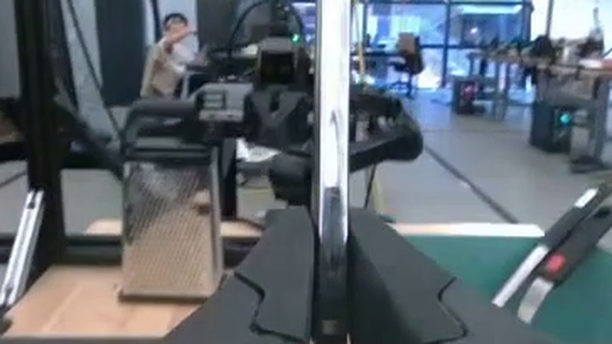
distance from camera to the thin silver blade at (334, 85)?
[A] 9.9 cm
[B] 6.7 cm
[A] 9.9 cm
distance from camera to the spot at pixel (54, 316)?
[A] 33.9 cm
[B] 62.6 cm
[B] 62.6 cm
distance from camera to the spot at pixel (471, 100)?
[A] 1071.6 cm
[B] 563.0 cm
[B] 563.0 cm
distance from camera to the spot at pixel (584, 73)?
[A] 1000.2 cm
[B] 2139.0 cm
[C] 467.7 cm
[C] 467.7 cm
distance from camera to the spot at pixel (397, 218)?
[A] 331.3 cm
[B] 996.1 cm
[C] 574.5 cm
[A] 331.3 cm
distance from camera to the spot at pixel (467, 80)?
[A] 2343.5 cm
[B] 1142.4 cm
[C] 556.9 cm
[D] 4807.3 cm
[C] 556.9 cm
